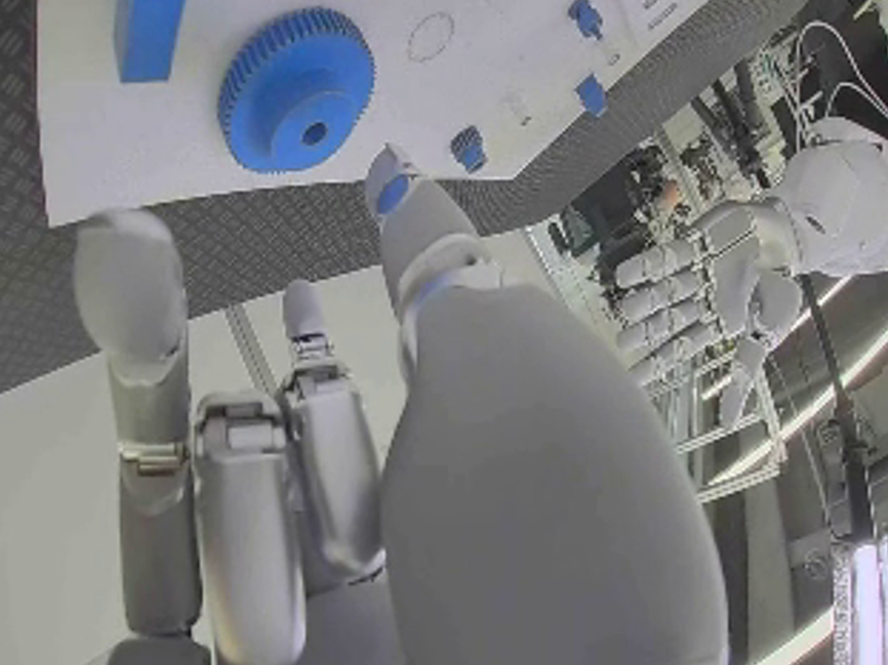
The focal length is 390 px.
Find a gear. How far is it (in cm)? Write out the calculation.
Position in the image: (295, 92)
Edges: (234, 153), (355, 32)
Size in pixels = sqrt((355 - 234)**2 + (153 - 32)**2) = 171 px
Physical size ~ 5.4 cm
Distance from the camera = focal length * physical size / size in pixels = 390 * 5.4 / 171 = 12.3 cm
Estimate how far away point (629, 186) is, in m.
1.707
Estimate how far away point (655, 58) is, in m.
0.292
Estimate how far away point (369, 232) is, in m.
0.330
